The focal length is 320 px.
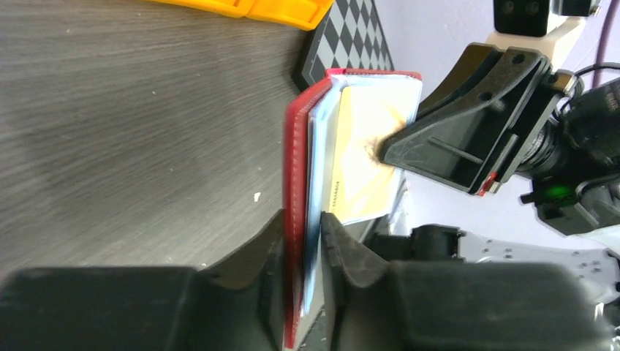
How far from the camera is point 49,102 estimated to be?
0.160m

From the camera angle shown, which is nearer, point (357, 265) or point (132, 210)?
point (357, 265)

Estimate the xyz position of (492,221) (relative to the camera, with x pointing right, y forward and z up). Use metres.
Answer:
(0.445, 0.765, -0.112)

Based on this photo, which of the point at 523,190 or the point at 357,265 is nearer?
the point at 357,265

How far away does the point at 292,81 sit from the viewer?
36.4 centimetres

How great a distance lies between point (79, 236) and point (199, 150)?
0.100 metres

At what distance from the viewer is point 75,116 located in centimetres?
17.0

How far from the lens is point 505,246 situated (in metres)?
0.472

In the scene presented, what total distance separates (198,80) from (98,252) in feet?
0.457

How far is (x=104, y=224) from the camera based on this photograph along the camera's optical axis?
0.598 feet

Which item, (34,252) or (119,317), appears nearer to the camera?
(119,317)

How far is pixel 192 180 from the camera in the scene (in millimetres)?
238

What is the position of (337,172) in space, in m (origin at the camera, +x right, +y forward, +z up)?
(0.016, 0.180, 0.002)

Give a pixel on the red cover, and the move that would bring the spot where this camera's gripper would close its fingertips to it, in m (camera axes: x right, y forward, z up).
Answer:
[296,168], offset (-0.001, -0.043, 0.021)

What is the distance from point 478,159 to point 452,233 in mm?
321

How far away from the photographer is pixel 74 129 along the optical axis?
169 millimetres

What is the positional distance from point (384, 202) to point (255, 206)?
5.30 inches

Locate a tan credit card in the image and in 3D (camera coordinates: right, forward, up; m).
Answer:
(362, 168), at (0.032, 0.191, 0.005)

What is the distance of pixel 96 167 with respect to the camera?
0.588 ft
